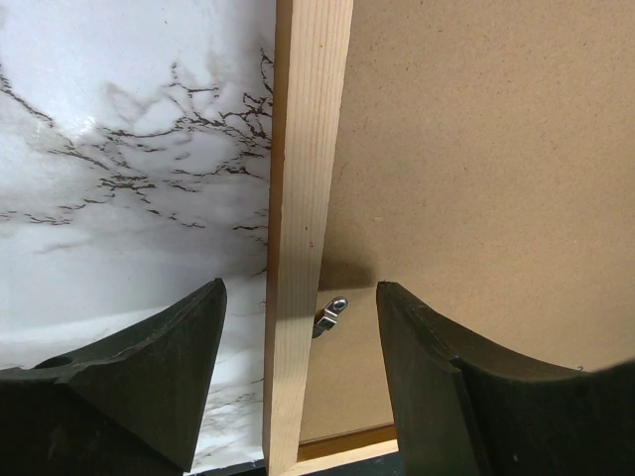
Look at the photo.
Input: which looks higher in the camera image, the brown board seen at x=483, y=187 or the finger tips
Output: In the camera image, the brown board seen at x=483, y=187 appears higher than the finger tips.
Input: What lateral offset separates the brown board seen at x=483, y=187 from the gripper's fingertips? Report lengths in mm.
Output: Estimate: 73 mm right.
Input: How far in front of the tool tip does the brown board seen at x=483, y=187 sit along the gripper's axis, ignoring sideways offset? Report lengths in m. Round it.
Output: I'd say 0.04 m.
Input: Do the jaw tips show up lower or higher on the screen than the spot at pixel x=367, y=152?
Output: In the frame, the jaw tips appear lower than the spot at pixel x=367, y=152.
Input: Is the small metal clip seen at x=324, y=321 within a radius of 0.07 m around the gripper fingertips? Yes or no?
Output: yes
